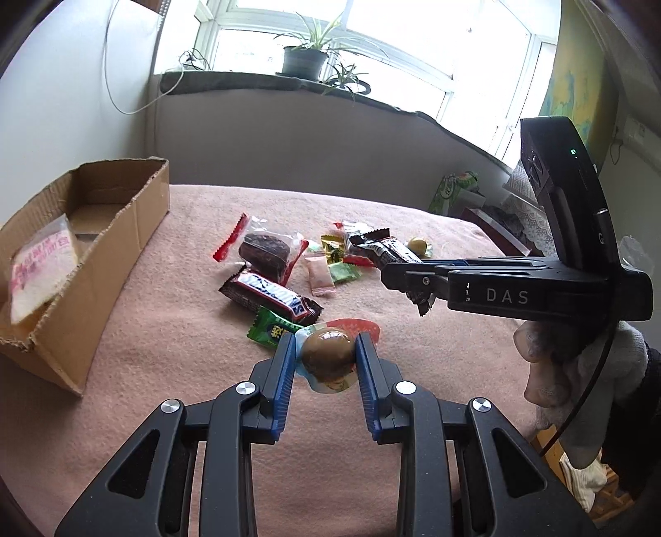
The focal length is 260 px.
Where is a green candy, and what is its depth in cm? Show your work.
Location: (269, 327)
Opposite edges: (266, 346), (280, 317)
Apparent span = √((280 - 266)² + (346 - 317)²) = 32 px
Real span ≈ 2.3 cm
Depth = focal length · real span / apparent span = 260 · 2.3 / 32 = 18.7 cm
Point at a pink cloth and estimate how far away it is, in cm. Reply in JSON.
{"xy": [173, 338], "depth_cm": 15.1}
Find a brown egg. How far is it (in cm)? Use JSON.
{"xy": [326, 353], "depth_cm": 11.3}
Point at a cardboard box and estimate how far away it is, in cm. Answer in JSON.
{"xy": [113, 204], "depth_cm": 24.1}
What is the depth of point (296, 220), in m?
0.316
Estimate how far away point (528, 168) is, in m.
0.133
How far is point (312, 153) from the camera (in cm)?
74.4
